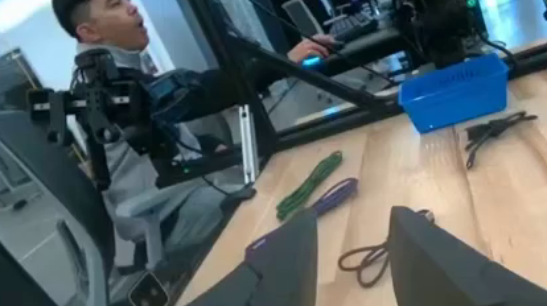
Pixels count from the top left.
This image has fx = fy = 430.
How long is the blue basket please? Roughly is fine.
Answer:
6 in
